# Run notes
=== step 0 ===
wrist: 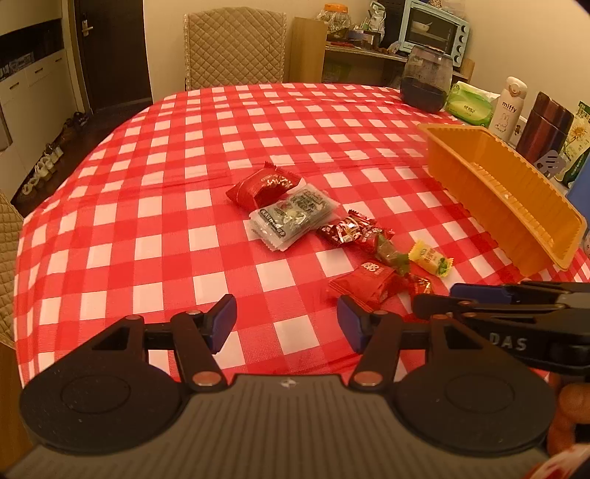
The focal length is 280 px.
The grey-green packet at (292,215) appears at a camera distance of 24.8 centimeters.
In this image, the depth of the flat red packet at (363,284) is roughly 19.9 centimeters.
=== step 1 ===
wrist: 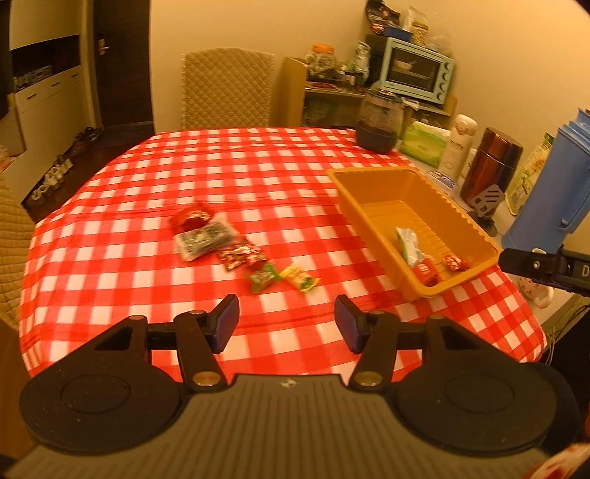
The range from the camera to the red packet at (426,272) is 32.8 centimeters.
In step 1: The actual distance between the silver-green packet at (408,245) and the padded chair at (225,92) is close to 110.5 centimeters.
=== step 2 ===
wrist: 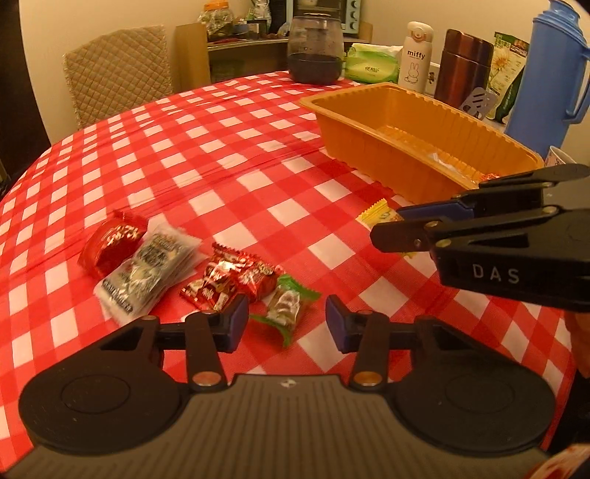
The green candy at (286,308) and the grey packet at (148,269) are 9.7 centimeters apart.
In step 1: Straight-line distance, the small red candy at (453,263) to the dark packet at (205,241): 38.0 centimeters.
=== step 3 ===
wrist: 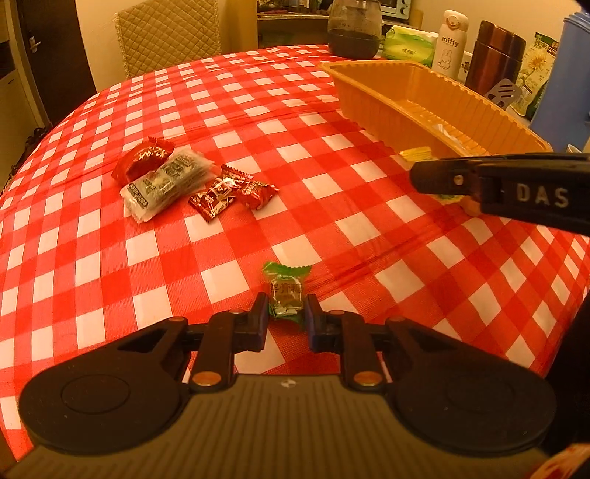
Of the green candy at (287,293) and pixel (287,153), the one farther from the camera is pixel (287,153).
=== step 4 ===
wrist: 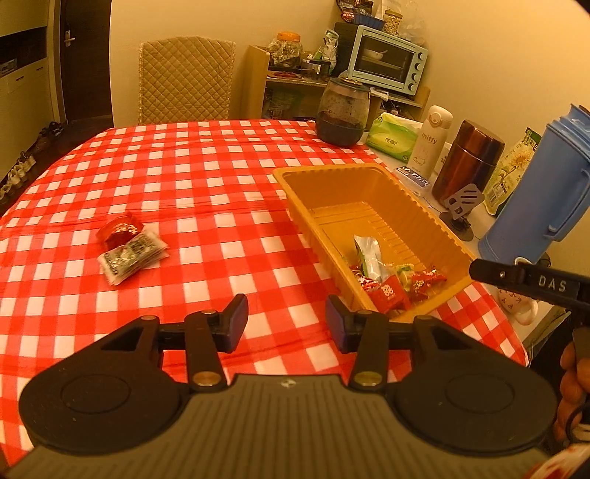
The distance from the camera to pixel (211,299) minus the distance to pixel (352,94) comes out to -27.7 centimeters.
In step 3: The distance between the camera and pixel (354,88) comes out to 26.4 centimeters.
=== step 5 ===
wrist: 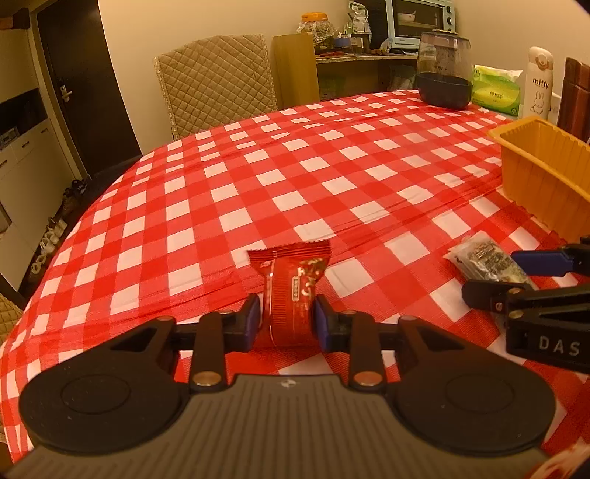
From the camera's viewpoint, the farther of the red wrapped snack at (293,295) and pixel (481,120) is pixel (481,120).
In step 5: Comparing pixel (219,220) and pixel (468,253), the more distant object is pixel (219,220).
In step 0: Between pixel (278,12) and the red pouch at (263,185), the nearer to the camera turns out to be the red pouch at (263,185).
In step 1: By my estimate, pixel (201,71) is 104.0 centimeters from the camera.
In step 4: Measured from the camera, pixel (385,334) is 8.3 centimeters away.
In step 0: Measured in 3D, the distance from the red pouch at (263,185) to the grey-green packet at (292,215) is 4.4 centimeters.
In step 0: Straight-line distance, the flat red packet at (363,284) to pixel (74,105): 320.8 centimeters.
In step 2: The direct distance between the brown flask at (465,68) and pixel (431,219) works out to 49.4 centimeters.
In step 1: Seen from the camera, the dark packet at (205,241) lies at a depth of 36.0 centimeters.
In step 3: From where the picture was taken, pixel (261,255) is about 19.5 centimeters away.
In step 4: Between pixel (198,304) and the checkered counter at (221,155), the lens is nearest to pixel (198,304).
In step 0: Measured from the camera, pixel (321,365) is 17.6 centimeters away.
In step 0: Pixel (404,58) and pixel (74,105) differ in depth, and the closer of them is pixel (404,58).
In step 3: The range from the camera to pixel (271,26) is 111.0 centimeters.
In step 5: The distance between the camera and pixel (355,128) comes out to 37.8 centimeters.
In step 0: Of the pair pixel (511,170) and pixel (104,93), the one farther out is pixel (104,93).
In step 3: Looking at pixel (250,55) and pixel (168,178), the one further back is pixel (250,55).
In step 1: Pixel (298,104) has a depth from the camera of 113.6 centimeters.
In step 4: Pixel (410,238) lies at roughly 40.6 centimeters from the camera.
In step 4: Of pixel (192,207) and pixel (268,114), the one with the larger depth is pixel (268,114).
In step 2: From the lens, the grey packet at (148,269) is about 17.1 centimeters away.
